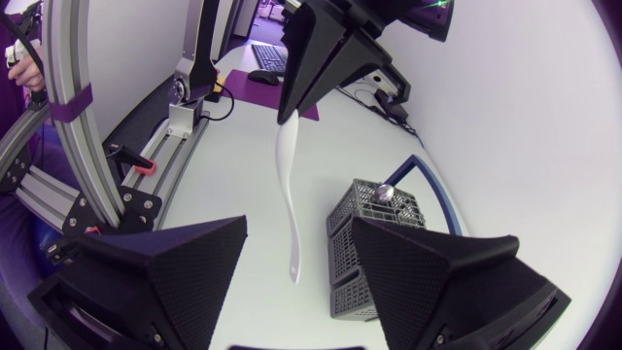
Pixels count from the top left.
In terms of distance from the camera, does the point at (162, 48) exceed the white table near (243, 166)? yes
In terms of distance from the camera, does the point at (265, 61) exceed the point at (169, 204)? yes
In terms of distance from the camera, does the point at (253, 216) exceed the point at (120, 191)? yes
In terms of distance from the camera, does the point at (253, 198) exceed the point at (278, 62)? no
